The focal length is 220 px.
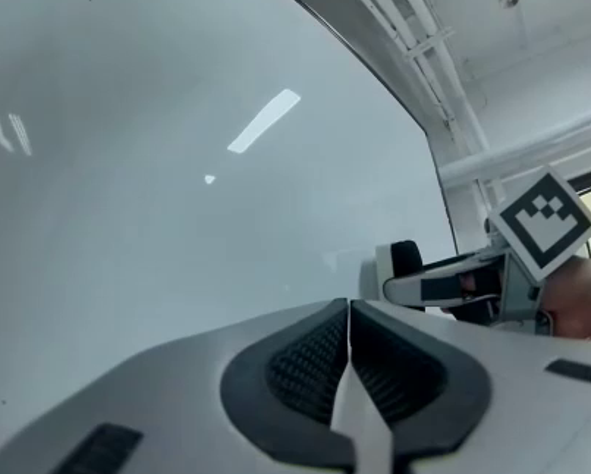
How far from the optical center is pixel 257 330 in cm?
9.0

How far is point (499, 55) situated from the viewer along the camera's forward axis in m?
1.184

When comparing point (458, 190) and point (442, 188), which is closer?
point (442, 188)

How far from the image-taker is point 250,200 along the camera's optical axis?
0.558 ft

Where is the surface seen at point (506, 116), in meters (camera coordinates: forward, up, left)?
(1.249, 1.063, -1.939)

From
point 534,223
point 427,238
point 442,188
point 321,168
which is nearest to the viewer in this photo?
point 534,223

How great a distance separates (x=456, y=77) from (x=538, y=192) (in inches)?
80.47

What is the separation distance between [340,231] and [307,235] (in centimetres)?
4.8

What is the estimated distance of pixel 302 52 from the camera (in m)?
0.243

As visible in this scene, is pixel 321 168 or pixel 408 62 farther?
pixel 408 62

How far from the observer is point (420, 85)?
1753 millimetres

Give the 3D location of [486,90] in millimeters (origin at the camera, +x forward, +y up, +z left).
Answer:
(1360, 1435, -1878)

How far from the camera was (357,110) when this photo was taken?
0.309m

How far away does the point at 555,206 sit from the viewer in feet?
0.286

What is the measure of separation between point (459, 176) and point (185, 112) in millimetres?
2017

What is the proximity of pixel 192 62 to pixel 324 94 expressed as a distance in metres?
0.177

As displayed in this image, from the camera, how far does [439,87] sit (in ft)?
4.388
